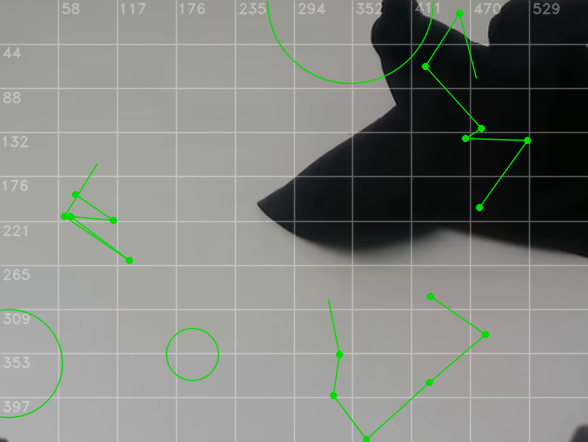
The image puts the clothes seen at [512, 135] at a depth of nineteen inches.
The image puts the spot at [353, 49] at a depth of twenty-four inches.
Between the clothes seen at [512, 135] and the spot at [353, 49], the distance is six inches.
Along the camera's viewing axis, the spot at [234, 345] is seventeen inches out.
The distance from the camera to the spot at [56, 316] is eighteen inches.
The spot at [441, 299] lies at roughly eighteen inches from the camera.
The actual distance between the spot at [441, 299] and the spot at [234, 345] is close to five inches.
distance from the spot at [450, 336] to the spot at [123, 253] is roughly seven inches
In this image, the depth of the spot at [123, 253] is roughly nineteen inches.
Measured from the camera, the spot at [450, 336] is seventeen inches away.
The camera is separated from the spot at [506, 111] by nineteen inches.
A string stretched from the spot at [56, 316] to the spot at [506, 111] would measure eleven inches.
